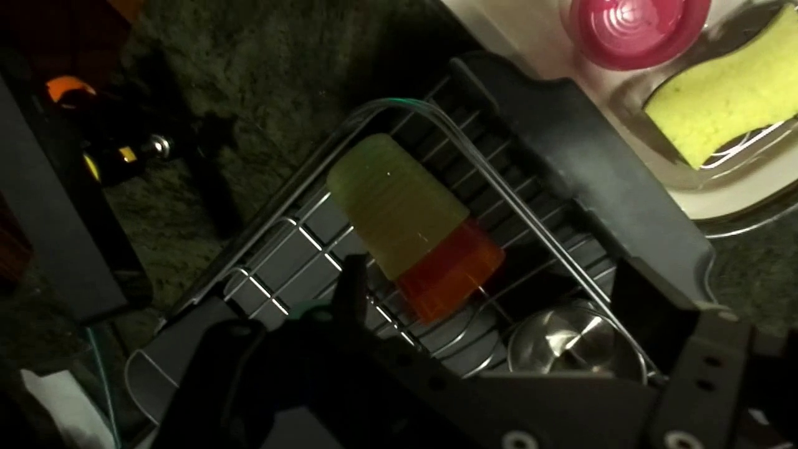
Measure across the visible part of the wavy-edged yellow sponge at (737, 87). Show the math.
Actual size ≈ 6.5 cm
Endpoints: (719, 58), (763, 127)
Size in pixels = sqrt((763 - 719)^2 + (127 - 58)^2) = 82 px
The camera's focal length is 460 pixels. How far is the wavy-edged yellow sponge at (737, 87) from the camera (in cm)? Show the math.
Distance from the camera = focal length * actual size / size in pixels = 460 * 6.5 / 82 = 36.5 cm
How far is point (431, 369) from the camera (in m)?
0.089
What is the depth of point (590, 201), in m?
0.344
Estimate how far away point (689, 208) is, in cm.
38.2
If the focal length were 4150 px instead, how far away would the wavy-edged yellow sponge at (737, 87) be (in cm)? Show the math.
Distance from the camera = focal length * actual size / size in pixels = 4150 * 6.5 / 82 = 329.0 cm
